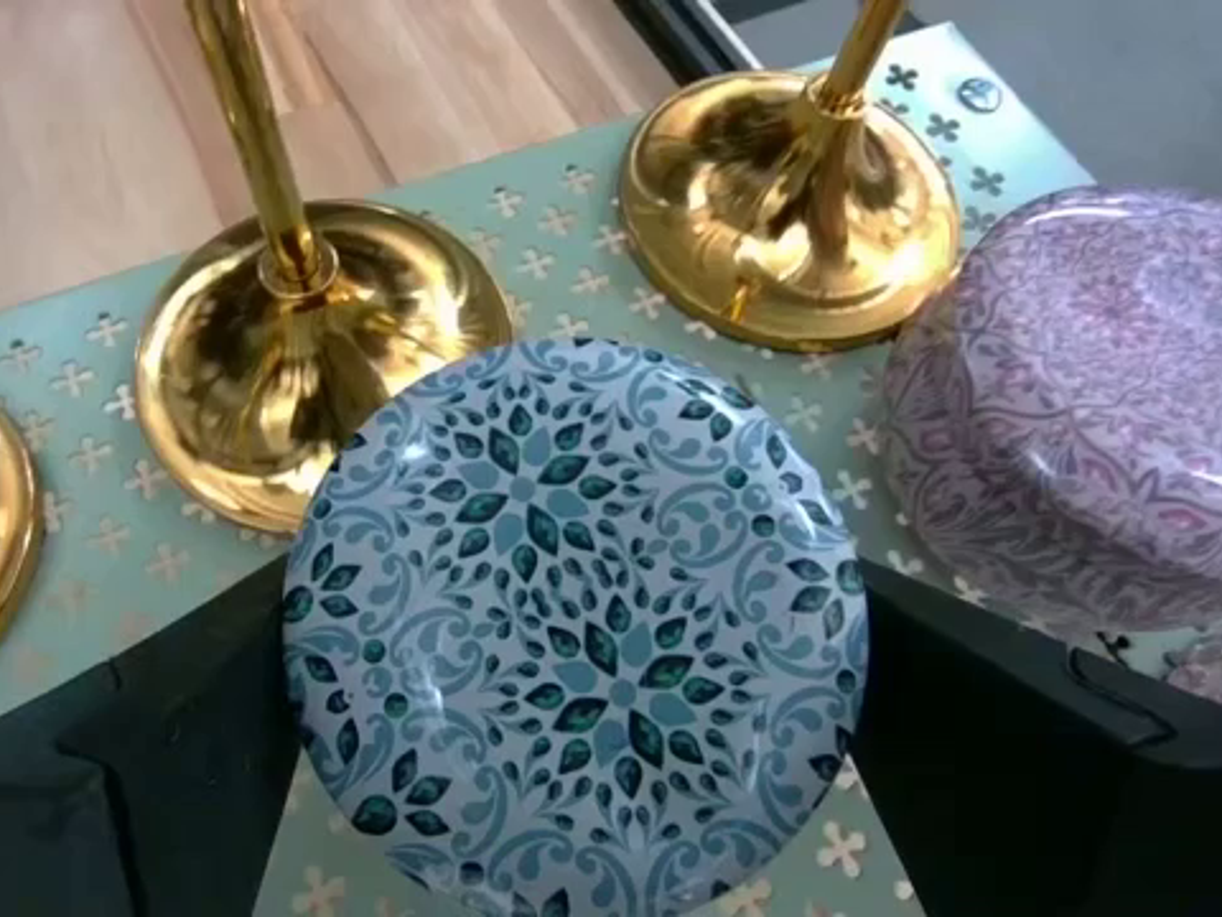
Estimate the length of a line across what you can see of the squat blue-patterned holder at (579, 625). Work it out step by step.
Actual size ≈ 5.9 cm
Opposite edges: (283, 626), (869, 626)
Apparent size = 869 - 283 = 586 px
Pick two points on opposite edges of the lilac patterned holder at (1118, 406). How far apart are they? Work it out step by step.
Actual size ≈ 6.3 cm
Opposite edges: (1102, 189), (1102, 625)
Apparent size = 625 - 189 = 436 px
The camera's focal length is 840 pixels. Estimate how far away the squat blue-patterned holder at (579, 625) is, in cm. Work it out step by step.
Distance = focal length · actual size / apparent size = 840 · 5.9 / 586 = 8.5 cm
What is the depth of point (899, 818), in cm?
8.7
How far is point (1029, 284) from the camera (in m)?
0.11
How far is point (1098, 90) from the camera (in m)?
1.53
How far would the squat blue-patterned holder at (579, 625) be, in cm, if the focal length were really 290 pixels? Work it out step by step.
Distance = focal length · actual size / apparent size = 290 · 5.9 / 586 = 2.9 cm
